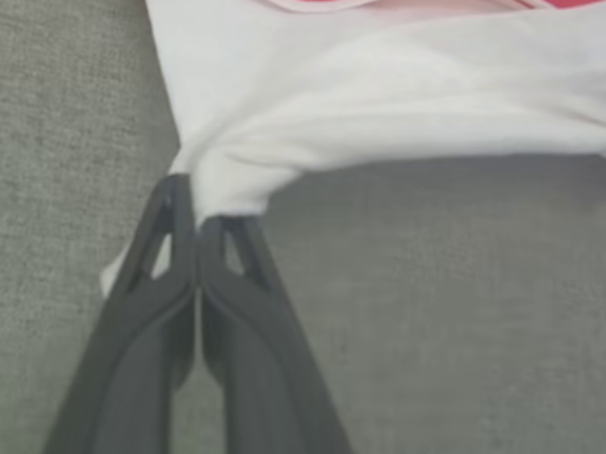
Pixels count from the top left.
Q1. I'd like to know the distance between the surface at (488, 264) and the surface at (128, 62).
A1. About 4.3 in

Q2. Depth of the surface at (128, 62) from the viewer?
A2. About 6.2 in

Q3. Estimate how far the surface at (280, 222) lies from the surface at (419, 419) in the physical scene.
A3. About 2.3 in

Q4. Tell me the distance from the viewpoint to the surface at (444, 377).
A4. About 6.7 in

Q5. What depth does the camera see the surface at (488, 434) at?
A5. About 6.7 in

Q6. I'd like the distance from the camera to the surface at (523, 343).
A6. About 7.1 in

